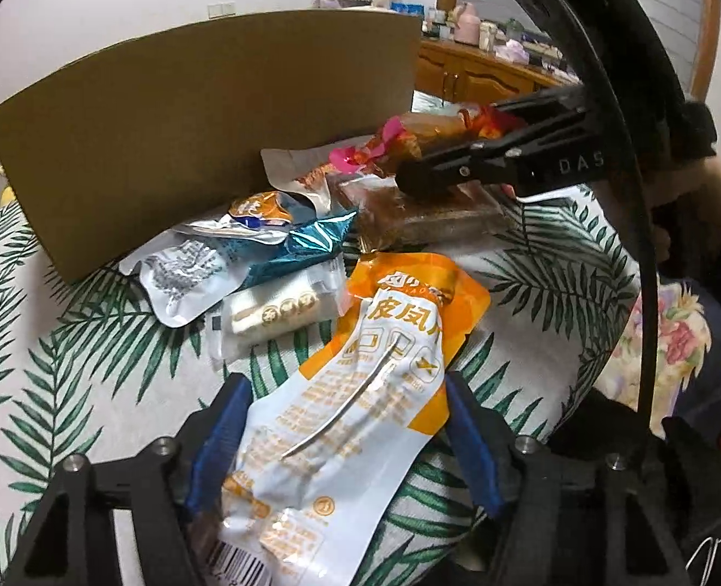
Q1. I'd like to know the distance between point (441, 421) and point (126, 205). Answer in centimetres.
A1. 18.0

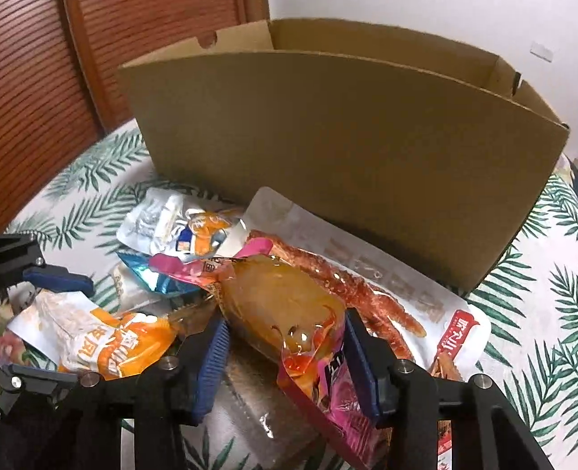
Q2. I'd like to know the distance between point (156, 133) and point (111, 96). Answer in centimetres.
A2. 66.7

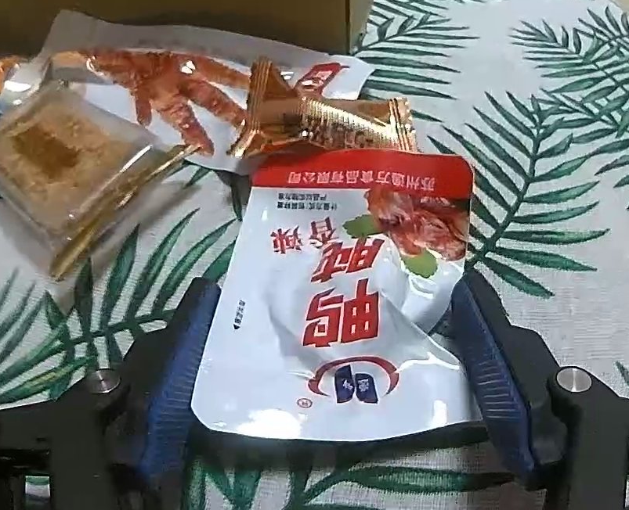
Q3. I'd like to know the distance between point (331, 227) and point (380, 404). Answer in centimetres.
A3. 4.7

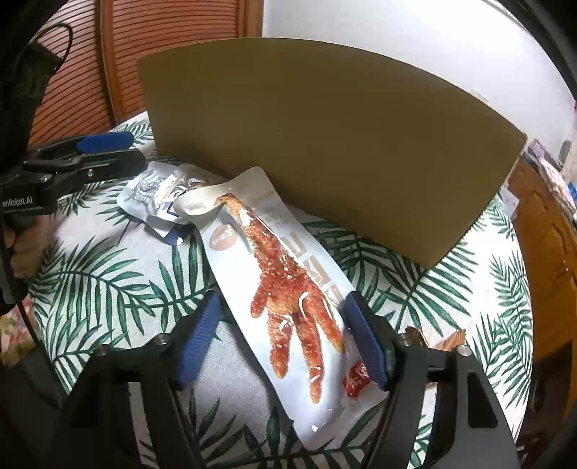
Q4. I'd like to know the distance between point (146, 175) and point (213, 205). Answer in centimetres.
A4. 8.7

